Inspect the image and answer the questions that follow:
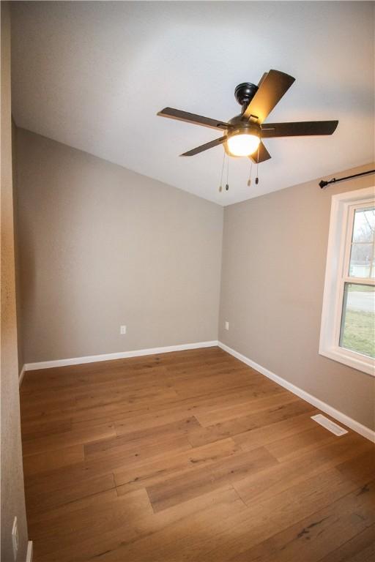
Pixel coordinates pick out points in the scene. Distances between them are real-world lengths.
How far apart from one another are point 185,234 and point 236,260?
35.6 inches

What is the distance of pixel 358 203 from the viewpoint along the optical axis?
88.2 inches

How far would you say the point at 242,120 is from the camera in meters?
1.31

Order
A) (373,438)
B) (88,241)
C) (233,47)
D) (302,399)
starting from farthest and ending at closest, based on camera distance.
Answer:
(88,241) → (302,399) → (373,438) → (233,47)

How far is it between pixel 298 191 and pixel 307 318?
1429 millimetres

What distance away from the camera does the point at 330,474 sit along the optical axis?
1.71m

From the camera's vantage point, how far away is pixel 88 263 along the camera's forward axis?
10.5ft

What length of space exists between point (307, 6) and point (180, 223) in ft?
9.04

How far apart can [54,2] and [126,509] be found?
2.82m

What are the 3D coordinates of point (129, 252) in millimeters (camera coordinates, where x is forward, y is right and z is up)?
(3426, -836, 415)

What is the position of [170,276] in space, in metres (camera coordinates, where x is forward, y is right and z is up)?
(3.72, -0.27, 0.06)

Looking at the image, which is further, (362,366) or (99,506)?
(362,366)

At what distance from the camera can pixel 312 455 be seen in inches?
73.8

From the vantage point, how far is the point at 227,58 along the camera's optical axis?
139 centimetres

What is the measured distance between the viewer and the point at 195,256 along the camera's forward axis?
387cm

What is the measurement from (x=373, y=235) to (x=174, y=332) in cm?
282

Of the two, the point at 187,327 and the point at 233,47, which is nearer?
the point at 233,47

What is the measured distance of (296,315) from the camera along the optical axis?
8.99 feet

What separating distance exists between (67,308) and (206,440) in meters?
2.29

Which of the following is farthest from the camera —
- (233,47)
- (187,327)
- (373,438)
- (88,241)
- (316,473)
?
(187,327)

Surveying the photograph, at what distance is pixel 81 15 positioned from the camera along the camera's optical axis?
4.20 feet

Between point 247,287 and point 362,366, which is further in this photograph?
point 247,287

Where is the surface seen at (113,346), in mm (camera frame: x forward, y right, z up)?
(3461, -1068, -951)
